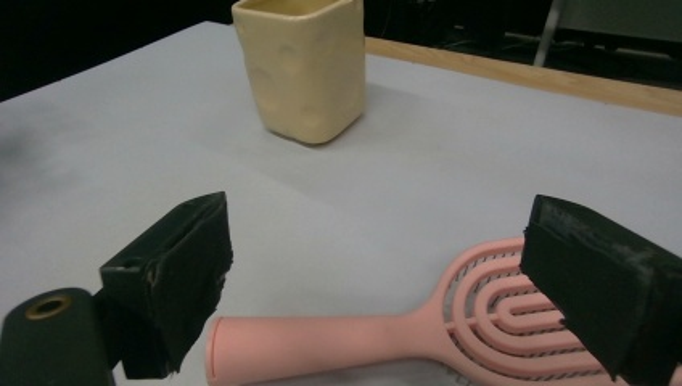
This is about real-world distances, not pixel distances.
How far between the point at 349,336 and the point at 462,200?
0.136 meters

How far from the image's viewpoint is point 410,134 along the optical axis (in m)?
0.314

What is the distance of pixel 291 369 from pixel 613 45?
2107 millimetres

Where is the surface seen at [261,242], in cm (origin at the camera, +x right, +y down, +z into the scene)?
(-5.4, 3.4, 23.8)

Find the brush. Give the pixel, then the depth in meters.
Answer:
(417, 320), 0.163 meters

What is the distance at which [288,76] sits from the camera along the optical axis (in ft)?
0.861

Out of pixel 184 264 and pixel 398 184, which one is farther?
pixel 398 184

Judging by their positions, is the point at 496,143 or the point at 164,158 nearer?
the point at 496,143

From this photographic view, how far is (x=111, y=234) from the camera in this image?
255mm

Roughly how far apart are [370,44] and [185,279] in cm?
51.3

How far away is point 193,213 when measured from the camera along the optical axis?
0.078 meters

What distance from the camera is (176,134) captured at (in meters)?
0.345

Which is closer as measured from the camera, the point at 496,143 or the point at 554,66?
the point at 496,143

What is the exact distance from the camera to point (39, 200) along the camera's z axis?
11.40 inches

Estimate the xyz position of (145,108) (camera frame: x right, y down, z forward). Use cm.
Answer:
(-21.9, -9.4, 39.1)

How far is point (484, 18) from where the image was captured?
5.138 feet

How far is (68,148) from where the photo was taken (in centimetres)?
34.4

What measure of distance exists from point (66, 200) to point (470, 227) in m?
0.318
